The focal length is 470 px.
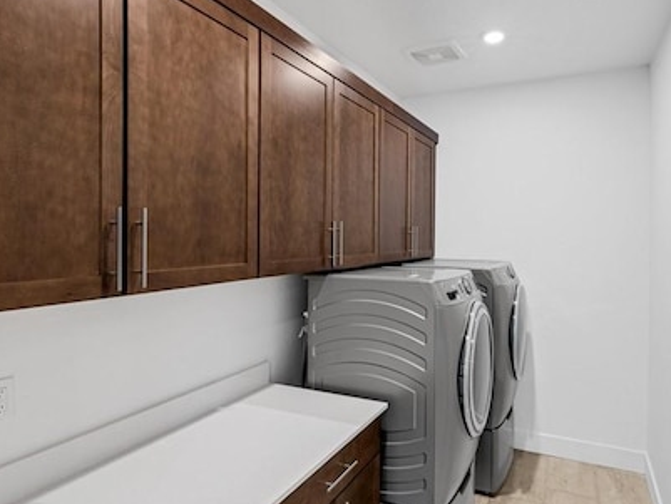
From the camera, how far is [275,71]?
1.68 metres

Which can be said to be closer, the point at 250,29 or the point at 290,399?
the point at 250,29

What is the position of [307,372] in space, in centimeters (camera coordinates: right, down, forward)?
(-13, 57, 226)

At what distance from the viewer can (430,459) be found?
1914mm

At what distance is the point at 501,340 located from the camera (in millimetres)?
2716

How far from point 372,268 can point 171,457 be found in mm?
1350

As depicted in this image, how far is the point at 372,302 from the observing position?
2.04m

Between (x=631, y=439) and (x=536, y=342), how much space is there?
0.85 m

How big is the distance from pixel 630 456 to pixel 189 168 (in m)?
3.37

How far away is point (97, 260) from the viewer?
1142 millimetres

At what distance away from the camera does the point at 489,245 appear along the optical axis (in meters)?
3.53

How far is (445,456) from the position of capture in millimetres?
1941

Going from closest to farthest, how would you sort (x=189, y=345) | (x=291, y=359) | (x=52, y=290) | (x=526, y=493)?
(x=52, y=290), (x=189, y=345), (x=291, y=359), (x=526, y=493)

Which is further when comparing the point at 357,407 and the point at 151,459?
the point at 357,407

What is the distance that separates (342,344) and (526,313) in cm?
188

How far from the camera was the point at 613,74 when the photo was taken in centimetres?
303

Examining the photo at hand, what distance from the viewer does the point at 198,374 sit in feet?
6.23

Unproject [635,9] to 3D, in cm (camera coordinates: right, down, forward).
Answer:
(149, -121, 216)

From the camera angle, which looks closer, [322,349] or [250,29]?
[250,29]

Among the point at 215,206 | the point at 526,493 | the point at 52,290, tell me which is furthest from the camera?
the point at 526,493

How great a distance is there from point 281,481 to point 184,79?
116 cm

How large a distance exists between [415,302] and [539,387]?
1999 mm

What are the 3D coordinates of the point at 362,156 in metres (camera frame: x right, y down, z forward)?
(0.14, -0.48, 2.32)
